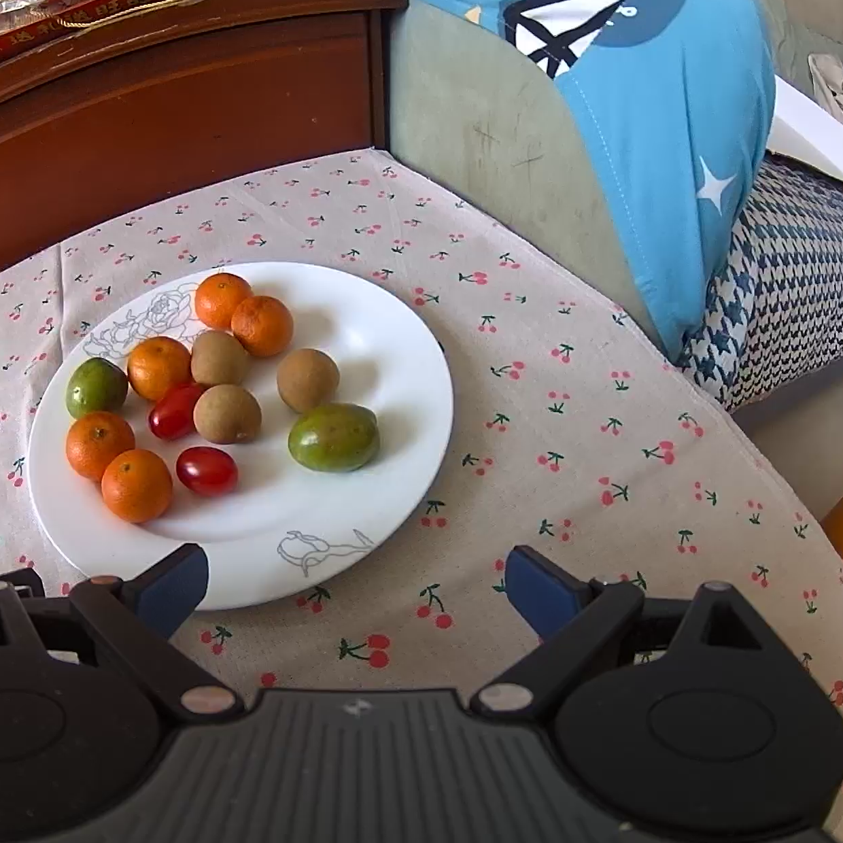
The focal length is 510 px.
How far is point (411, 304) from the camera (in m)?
0.278
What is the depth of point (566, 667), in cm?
6.1
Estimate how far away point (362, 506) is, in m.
0.190
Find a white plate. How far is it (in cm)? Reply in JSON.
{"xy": [293, 525], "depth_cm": 18.9}
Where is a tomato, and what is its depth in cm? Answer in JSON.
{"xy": [206, 470], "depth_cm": 19.4}
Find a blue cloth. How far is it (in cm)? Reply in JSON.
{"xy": [670, 96], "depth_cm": 15.7}
